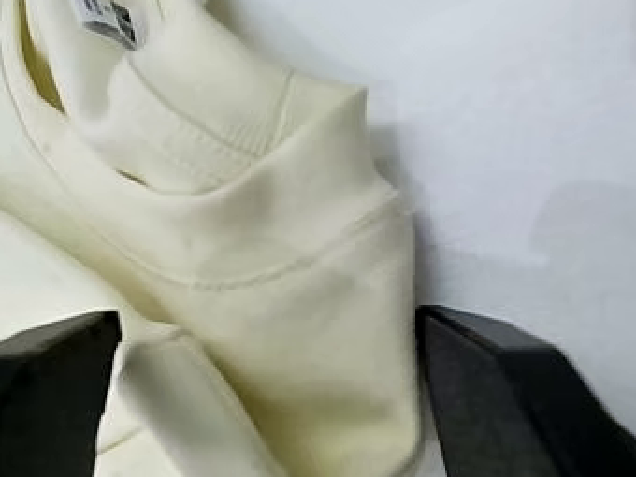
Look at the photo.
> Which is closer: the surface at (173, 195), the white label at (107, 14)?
Comparing the surface at (173, 195) with the white label at (107, 14), the nearer to the camera is the surface at (173, 195).
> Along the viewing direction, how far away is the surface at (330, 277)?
By my estimate, the surface at (330, 277) is 9.2 centimetres from the camera.
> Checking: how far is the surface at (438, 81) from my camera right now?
The distance between the lens and the surface at (438, 81) is 11.1 centimetres.
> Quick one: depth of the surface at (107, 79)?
Along the camera's viewing axis, the surface at (107, 79) is 12.5 centimetres out.
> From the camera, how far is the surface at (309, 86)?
In camera coordinates, the surface at (309, 86) has a depth of 10.2 centimetres.
